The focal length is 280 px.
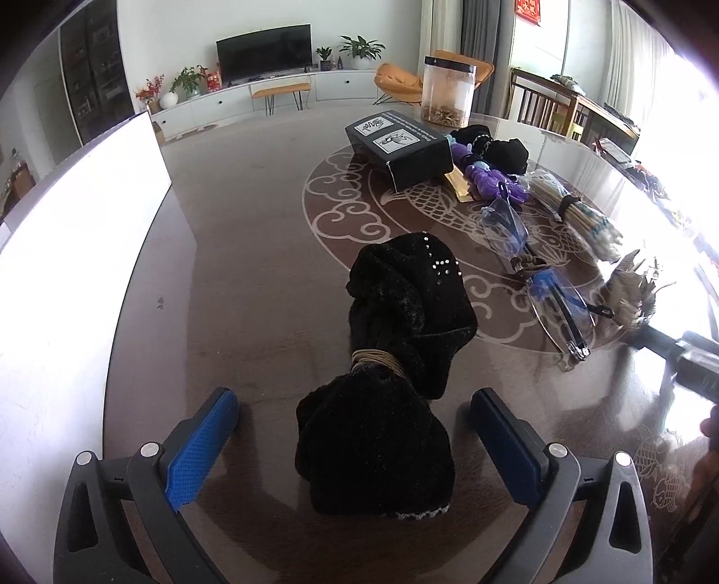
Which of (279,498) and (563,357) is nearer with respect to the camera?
(279,498)

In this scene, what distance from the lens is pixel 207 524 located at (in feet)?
0.265

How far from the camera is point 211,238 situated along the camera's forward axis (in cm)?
18.6

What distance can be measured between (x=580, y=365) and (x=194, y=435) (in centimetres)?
19.5

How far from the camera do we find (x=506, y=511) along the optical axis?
0.274 ft

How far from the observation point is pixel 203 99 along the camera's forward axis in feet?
5.835

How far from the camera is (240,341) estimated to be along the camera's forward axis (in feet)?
0.443

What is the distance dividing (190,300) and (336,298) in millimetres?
92

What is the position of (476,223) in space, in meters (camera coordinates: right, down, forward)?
(0.097, -0.070, 0.195)

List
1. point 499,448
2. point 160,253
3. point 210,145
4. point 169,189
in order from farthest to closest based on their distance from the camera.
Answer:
point 210,145, point 169,189, point 160,253, point 499,448

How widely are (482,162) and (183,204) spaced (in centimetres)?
29.9

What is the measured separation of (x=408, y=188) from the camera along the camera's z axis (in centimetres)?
22.2

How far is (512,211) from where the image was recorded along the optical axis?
0.528 feet

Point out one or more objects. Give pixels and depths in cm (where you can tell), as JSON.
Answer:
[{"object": "clear jar", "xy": [446, 96]}, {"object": "white board", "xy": [67, 269]}, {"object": "black velvet bow", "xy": [404, 306], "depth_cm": 9.6}, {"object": "black box", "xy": [399, 148], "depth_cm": 19.0}, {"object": "dark table", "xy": [252, 269], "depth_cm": 16.5}]

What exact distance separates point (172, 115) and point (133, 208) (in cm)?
295.6

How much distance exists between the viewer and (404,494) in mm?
69

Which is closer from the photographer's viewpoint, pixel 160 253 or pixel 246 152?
pixel 160 253

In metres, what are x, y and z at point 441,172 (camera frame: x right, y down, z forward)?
(0.075, -0.117, 0.204)
